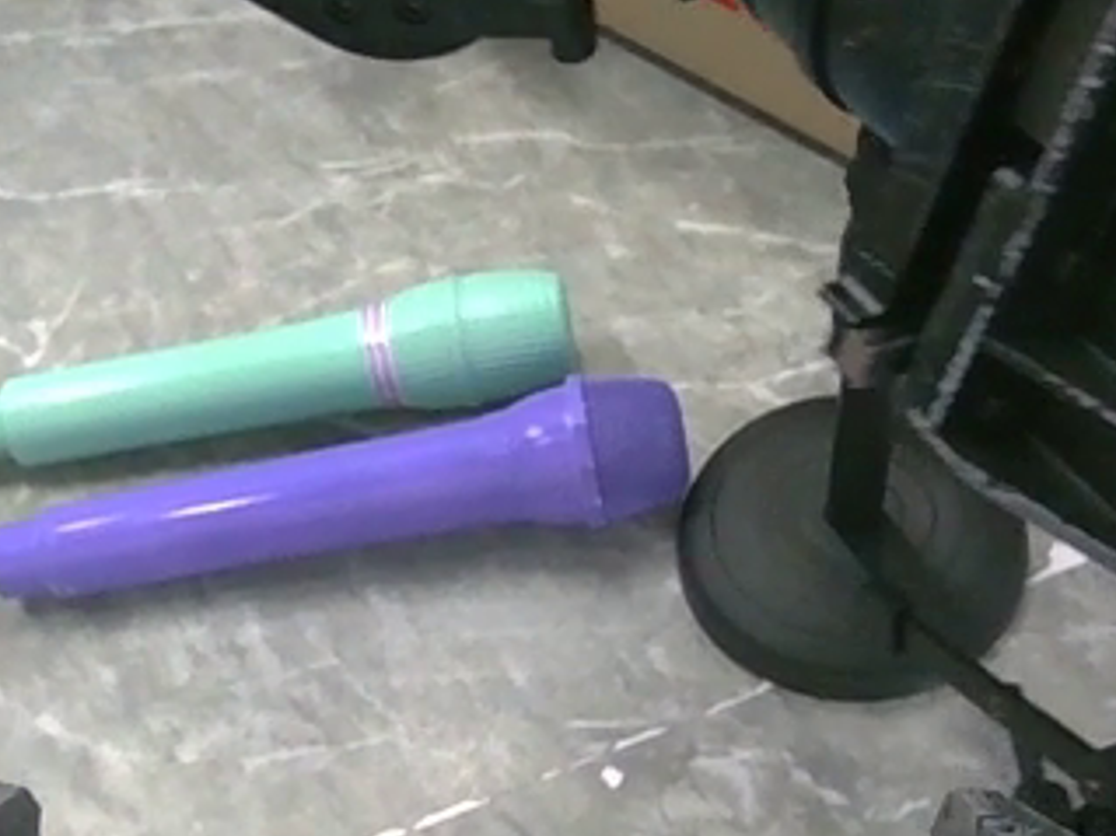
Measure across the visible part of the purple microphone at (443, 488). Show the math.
Actual size ~ 23.0 cm
Endpoints: (4, 596), (680, 430)
Apparent size = sqrt((680 - 4)**2 + (596 - 430)**2) = 696 px
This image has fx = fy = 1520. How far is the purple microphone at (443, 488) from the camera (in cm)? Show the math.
Depth = focal length * actual size / apparent size = 1520 * 23.0 / 696 = 50.2 cm
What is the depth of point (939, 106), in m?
0.228
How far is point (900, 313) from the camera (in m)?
0.250
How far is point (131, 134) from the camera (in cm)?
64.0
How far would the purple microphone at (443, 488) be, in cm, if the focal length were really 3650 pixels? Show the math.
Depth = focal length * actual size / apparent size = 3650 * 23.0 / 696 = 120.6 cm
